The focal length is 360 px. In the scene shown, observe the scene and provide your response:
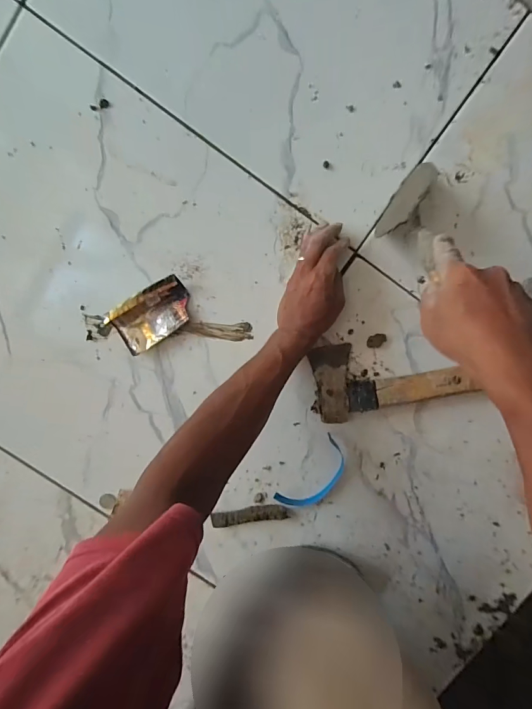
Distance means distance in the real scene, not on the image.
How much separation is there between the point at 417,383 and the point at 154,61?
523 mm

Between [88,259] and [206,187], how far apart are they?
0.180m

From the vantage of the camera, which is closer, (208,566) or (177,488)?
(177,488)

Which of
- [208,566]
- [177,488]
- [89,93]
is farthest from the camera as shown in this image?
[208,566]

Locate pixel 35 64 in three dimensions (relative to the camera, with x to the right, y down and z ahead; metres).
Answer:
(-0.283, -0.355, 0.448)

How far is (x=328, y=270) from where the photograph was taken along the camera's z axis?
16.53 inches

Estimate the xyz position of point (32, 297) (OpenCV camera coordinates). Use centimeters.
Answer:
(-30.8, -7.4, 47.5)

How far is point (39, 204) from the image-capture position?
465 millimetres

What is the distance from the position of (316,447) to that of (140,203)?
0.400 m

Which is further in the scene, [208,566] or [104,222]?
[208,566]

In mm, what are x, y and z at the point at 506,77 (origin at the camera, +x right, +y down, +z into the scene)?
(292, -336, 455)

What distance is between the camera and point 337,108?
0.458m

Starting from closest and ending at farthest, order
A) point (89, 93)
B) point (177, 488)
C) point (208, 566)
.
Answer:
1. point (177, 488)
2. point (89, 93)
3. point (208, 566)

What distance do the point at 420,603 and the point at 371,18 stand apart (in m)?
0.783

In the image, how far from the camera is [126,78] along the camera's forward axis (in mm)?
455

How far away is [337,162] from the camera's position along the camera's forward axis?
46.6 cm

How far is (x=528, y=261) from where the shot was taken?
47.8 cm

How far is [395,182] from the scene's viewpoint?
1.546 ft

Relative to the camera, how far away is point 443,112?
0.461m

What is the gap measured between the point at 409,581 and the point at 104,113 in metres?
0.758

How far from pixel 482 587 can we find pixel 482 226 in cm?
51.0

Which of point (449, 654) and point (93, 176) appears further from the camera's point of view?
point (449, 654)

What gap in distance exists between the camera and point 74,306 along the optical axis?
0.479 m
